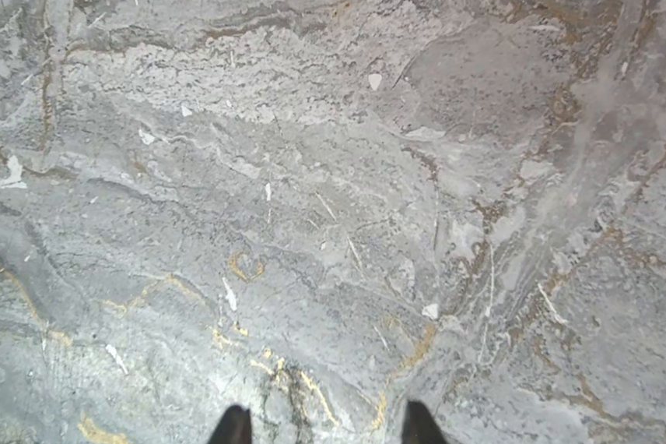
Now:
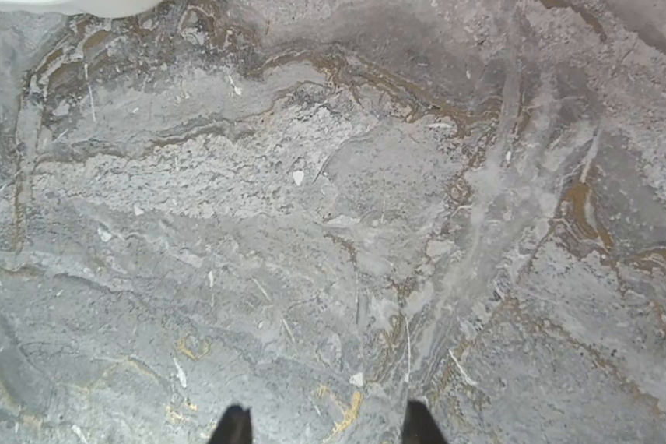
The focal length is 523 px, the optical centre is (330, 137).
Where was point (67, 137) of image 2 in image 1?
[104, 22]
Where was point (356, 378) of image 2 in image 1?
[430, 309]
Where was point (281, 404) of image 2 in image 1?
[343, 334]
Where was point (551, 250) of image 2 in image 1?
[665, 178]
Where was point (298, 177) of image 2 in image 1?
[374, 80]
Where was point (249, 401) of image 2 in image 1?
[304, 330]
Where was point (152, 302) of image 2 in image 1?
[201, 215]
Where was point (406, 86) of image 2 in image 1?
out of view
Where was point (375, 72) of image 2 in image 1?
out of view
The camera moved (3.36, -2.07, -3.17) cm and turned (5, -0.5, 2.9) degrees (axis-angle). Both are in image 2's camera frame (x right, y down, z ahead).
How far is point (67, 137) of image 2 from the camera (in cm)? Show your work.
In image 1: (104, 22)
Lens distortion: small, but non-square pixels can throw off triangulation
Depth ≈ 25.2 cm
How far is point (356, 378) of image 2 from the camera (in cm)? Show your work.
In image 1: (430, 309)
Lens distortion: small, but non-square pixels can throw off triangulation
Depth ≈ 23.2 cm
